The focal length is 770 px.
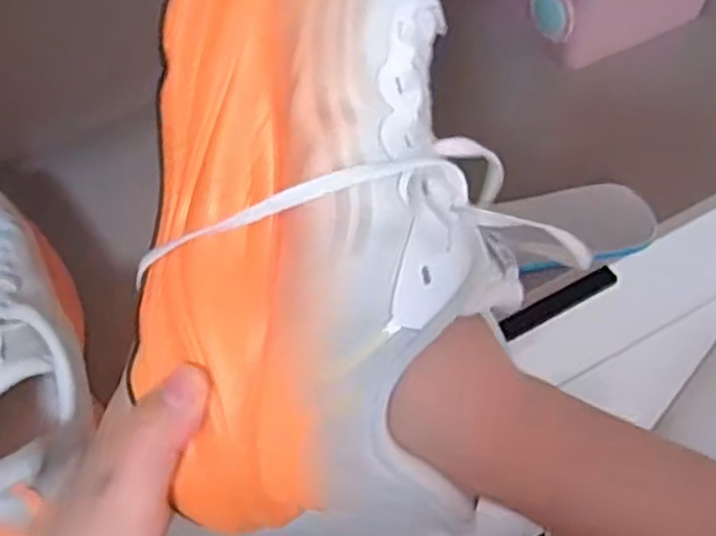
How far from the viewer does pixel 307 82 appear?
0.810 feet

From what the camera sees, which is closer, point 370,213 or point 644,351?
point 370,213

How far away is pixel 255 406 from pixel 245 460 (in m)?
0.021

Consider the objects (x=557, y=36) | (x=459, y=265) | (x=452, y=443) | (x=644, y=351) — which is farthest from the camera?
(x=644, y=351)

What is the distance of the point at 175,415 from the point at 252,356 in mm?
32

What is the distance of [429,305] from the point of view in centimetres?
23.6

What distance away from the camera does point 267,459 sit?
261mm

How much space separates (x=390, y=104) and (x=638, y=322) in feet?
1.806

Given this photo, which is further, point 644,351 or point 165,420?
point 644,351

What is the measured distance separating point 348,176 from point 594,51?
47.8 centimetres

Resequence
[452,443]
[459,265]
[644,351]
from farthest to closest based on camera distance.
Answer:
[644,351], [452,443], [459,265]

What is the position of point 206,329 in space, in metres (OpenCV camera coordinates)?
(-0.052, 0.021, 0.261)

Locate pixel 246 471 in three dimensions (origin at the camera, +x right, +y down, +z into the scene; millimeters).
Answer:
(-39, 71, 264)

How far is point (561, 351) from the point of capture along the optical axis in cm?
74.7

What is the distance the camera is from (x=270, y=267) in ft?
0.852

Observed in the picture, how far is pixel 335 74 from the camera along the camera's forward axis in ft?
0.816

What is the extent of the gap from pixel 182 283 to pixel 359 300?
0.214 feet

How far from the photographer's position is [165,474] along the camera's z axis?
251mm

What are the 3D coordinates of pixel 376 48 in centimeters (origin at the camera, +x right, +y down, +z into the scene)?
(0.6, -7.3, 25.6)

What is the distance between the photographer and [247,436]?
0.849 feet

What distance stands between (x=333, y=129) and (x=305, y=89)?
0.016 m

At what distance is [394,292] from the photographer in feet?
0.782

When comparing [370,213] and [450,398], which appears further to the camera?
[450,398]
